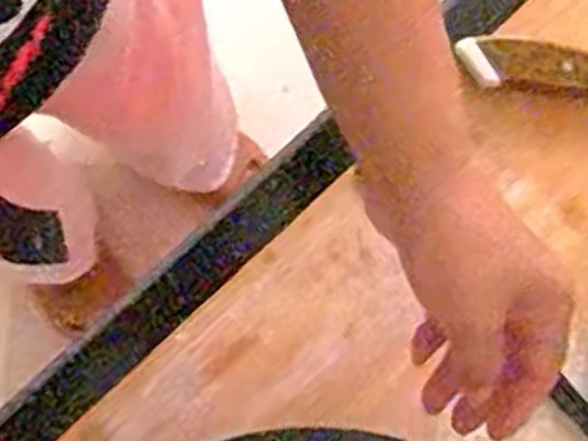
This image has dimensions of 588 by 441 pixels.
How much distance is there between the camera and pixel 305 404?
530 mm

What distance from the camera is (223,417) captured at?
1.738 ft

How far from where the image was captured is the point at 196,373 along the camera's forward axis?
534 millimetres

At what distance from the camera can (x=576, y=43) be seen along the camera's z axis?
547 mm

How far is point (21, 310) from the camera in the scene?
1346 millimetres

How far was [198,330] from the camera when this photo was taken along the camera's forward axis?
21.17 inches

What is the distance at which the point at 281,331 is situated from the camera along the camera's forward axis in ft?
1.764

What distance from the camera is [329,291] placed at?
0.543 m
